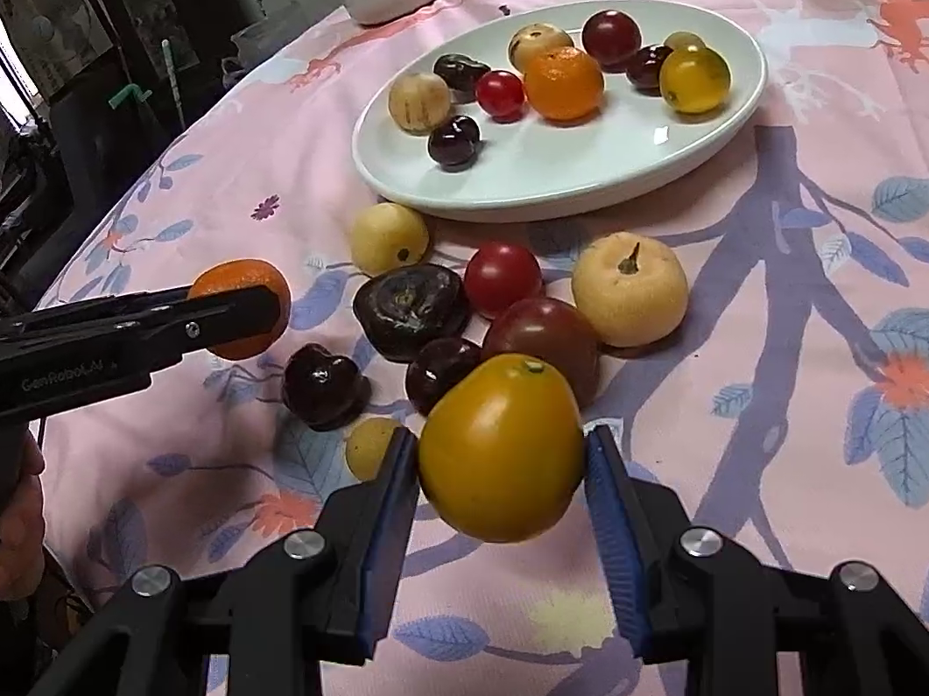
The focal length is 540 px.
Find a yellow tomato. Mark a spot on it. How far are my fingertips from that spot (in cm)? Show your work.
Where the fingertips would meet: at (509, 455), depth ≈ 12.9 cm
Yellow tomato: at (500, 446), depth ≈ 10.7 cm
Forward = object depth − fingertip depth = 10.7 − 12.9 = -2.2 cm
Right of the fingertips ≈ -0.2 cm
Down from the fingertips ≈ -0.8 cm
Distance = √(forward² + right² + down²) = √((-2.2)² + (-0.2)² + (-0.8)²) = 2.3 cm
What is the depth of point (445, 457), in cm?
11.0
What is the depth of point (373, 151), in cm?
31.6
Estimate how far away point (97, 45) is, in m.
1.531
